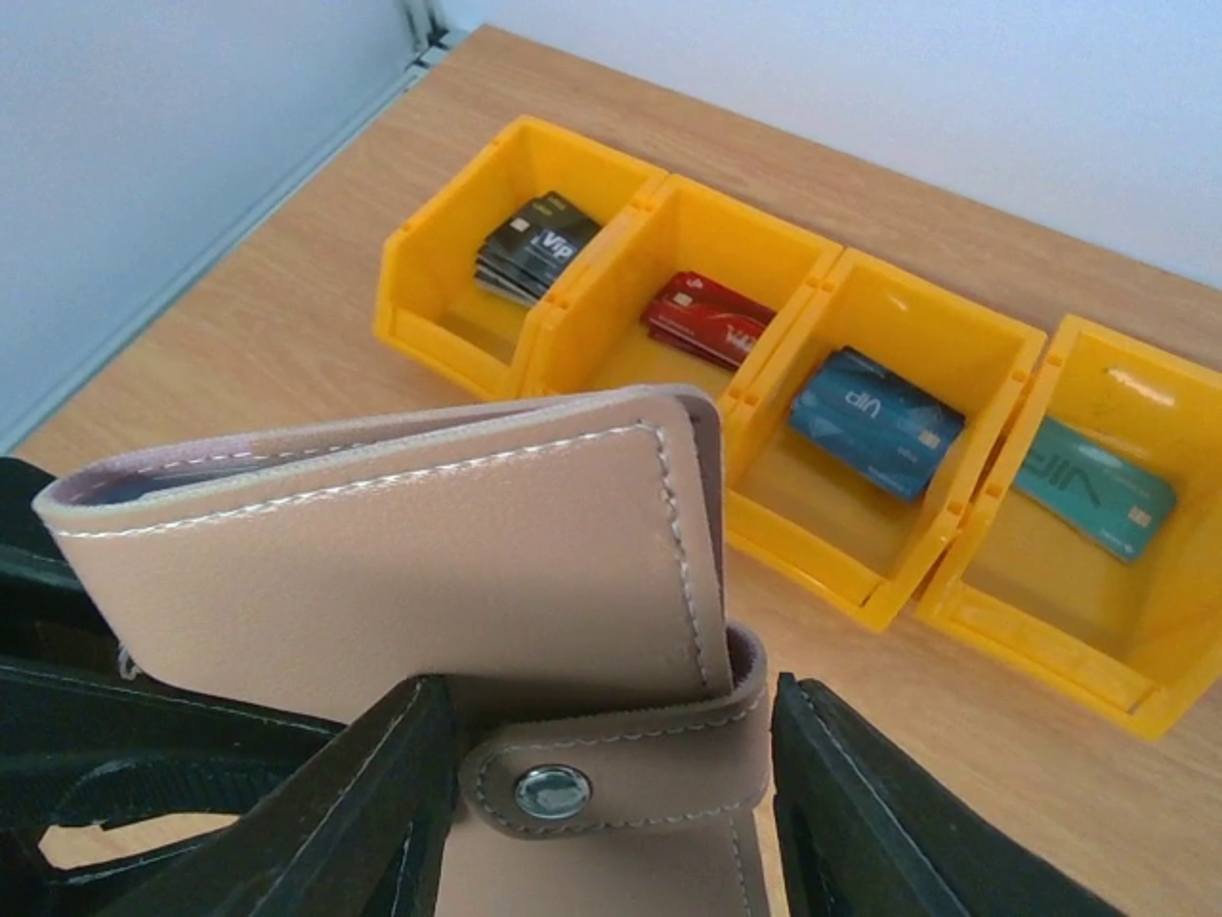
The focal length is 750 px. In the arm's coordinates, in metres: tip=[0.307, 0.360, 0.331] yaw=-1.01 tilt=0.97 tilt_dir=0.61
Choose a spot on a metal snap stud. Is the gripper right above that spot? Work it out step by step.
Metal snap stud: at (554, 791)
Where the gripper would land: (610, 719)
Offset right in the picture ≈ -0.008 m
Offset up in the picture ≈ -0.008 m
Picture right, in the arm's axes = (cos(yaw), sin(yaw)) = (cos(-1.01), sin(-1.01)) = (0.532, -0.847)
Picture up, in the arm's axes = (-sin(yaw), cos(yaw)) = (0.847, 0.532)
Move = offset right × picture right + offset up × picture up = -0.008 × (0.532, -0.847) + (-0.008) × (0.847, 0.532) = (-0.011, 0.003) m
Goal = tip + move = (0.307, 0.360) + (-0.011, 0.003) = (0.296, 0.363) m
Length of the move = √((-0.011)² + 0.003²) = 0.011 m
Lined up (within 0.02 m)? 0.011 < 0.02, so yes
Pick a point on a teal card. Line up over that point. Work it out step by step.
Teal card: at (1110, 497)
Where the gripper would land: (610, 719)
Offset right in the picture ≈ 0.267 m
Offset up in the picture ≈ 0.175 m
Picture right, in the arm's axes = (cos(yaw), sin(yaw)) = (cos(-1.01), sin(-1.01)) = (0.532, -0.847)
Picture up, in the arm's axes = (-sin(yaw), cos(yaw)) = (0.847, 0.532)
Move = offset right × picture right + offset up × picture up = 0.267 × (0.532, -0.847) + 0.175 × (0.847, 0.532) = (0.290, -0.133) m
Goal = tip + move = (0.307, 0.360) + (0.290, -0.133) = (0.597, 0.227) m
Length of the move = √(0.290² + (-0.133)²) = 0.319 m
Already lined up (within 0.02 m)? 0.319 ≥ 0.02, so no
